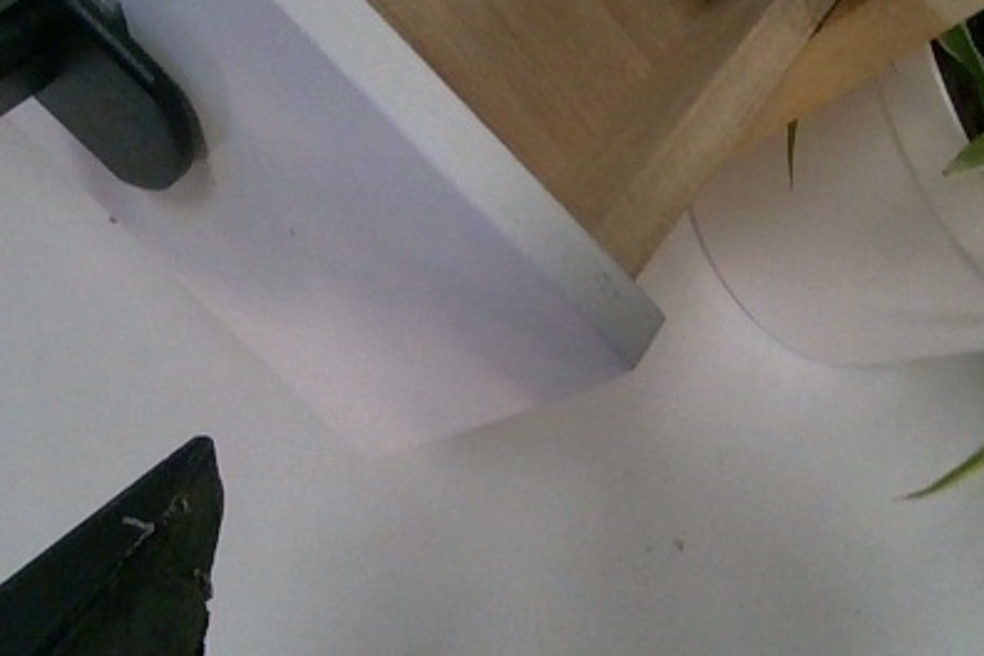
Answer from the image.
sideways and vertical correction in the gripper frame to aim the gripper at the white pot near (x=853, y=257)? right 10.2cm, down 10.3cm
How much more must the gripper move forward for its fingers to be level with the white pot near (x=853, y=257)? 21.3cm
